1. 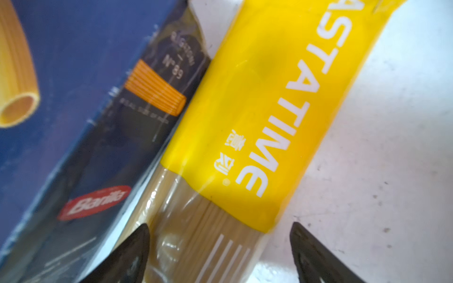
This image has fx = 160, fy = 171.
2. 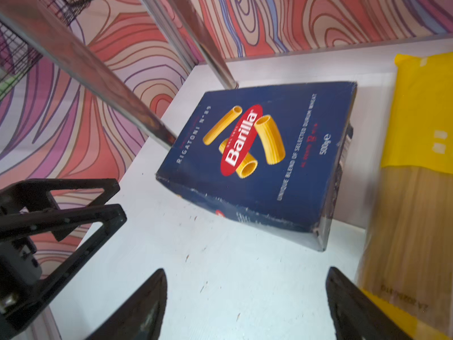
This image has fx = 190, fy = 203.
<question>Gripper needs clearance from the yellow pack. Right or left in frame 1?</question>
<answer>Left</answer>
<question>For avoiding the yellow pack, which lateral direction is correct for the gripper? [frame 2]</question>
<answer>Left</answer>
